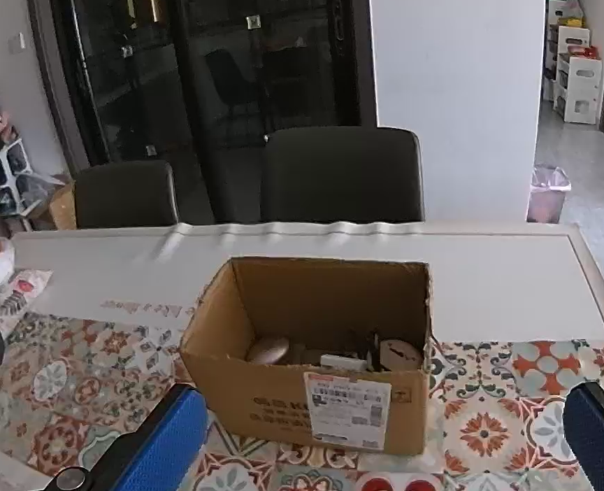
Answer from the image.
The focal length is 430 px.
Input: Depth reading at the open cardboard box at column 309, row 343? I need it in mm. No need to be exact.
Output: About 540 mm
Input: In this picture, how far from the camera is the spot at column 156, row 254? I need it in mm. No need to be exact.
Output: About 831 mm
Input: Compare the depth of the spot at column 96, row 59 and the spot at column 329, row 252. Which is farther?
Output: The spot at column 96, row 59
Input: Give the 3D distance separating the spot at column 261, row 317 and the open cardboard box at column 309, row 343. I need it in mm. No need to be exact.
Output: About 69 mm
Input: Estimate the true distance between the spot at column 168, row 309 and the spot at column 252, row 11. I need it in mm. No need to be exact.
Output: About 1278 mm
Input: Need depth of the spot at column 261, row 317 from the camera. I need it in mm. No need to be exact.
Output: About 537 mm
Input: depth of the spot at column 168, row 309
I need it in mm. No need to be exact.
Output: About 682 mm
